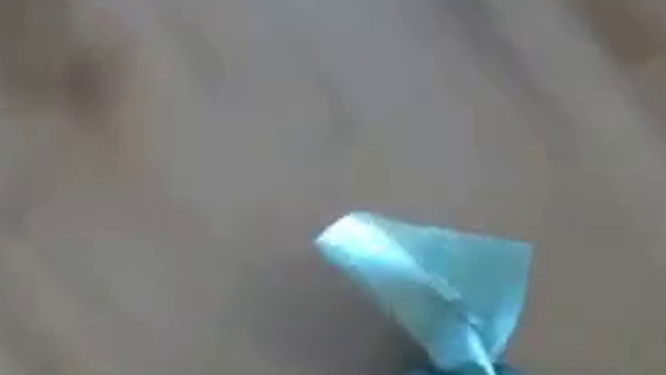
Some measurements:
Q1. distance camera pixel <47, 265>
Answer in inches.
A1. 5in

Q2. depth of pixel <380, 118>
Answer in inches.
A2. 5in

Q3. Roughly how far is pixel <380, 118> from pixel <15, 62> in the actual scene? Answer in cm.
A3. 6cm

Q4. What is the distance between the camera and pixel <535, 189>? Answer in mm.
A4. 110mm

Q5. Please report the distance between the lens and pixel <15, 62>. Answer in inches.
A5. 5in

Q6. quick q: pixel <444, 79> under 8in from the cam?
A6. yes

